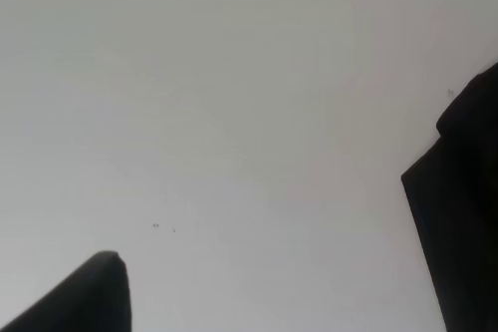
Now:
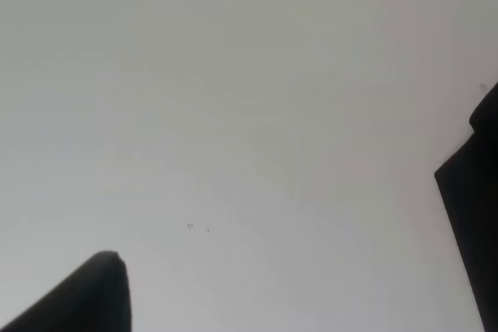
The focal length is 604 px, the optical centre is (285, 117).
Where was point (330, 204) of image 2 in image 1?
[297, 206]
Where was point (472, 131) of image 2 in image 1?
[439, 135]
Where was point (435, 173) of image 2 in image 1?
[402, 177]
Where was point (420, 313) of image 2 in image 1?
[384, 316]
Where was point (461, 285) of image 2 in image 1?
[425, 288]
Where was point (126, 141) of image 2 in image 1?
[93, 139]
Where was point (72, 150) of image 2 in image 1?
[36, 147]
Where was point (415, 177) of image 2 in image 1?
[382, 181]
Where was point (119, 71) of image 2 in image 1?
[86, 68]
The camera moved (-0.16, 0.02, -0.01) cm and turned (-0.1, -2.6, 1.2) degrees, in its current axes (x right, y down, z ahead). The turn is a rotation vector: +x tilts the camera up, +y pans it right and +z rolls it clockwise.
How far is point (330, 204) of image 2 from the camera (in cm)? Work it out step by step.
Match in image 1: (297, 206)
Lens distortion: small
Corrected for the turn = (297, 206) rotated by (0.1, 2.6, -1.2) degrees = (326, 205)
Shift in x = 326 - 330 = -4 px, too small to triangulate
Depth by eye ~ 28.3 cm
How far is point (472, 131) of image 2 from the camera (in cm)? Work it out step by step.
Match in image 1: (439, 135)
Lens distortion: small
Corrected for the turn = (439, 135) rotated by (0.1, 2.6, -1.2) degrees = (469, 131)
Shift in x = 469 - 472 = -3 px, too small to triangulate
Depth by eye ~ 27.9 cm
